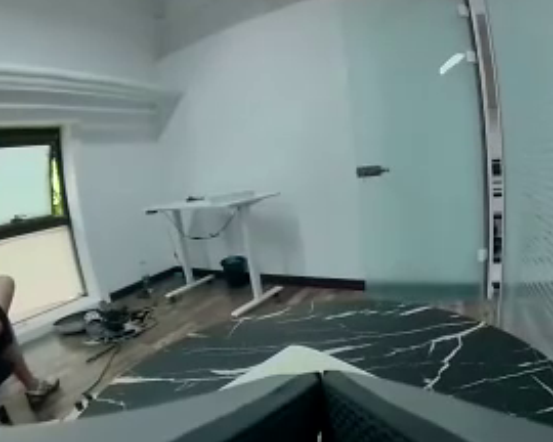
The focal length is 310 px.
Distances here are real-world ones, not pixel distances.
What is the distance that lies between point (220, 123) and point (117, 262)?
1.761m

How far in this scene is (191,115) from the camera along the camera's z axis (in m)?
3.135

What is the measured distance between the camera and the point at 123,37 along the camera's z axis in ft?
9.653

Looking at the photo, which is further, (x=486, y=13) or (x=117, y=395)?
(x=486, y=13)

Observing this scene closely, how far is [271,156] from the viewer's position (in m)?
2.692

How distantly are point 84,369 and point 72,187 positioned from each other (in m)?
1.715

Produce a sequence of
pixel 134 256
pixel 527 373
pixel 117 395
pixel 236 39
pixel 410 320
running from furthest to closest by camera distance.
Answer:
pixel 134 256, pixel 236 39, pixel 410 320, pixel 117 395, pixel 527 373

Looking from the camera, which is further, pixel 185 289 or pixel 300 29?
pixel 185 289

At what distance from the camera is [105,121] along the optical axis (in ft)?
9.774

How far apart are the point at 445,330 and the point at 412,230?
5.572ft

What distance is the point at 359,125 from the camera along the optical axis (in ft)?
7.213

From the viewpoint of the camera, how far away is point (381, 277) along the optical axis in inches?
91.02

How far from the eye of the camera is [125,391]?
52.2cm

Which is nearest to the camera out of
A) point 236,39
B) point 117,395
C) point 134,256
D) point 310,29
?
point 117,395

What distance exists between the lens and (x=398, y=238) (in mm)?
2180

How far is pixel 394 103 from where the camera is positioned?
2033mm

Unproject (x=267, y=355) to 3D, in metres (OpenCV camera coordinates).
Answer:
(-0.023, 0.270, 0.602)

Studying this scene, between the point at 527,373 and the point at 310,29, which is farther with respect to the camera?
the point at 310,29

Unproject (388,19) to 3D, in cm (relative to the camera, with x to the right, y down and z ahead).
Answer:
(78.3, -150.2, 195.1)

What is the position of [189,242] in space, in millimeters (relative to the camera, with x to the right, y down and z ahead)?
(-982, 240, 3493)

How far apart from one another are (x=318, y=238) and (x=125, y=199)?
206.1 cm

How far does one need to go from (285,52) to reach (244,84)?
0.490 metres

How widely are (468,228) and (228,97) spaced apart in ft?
7.780
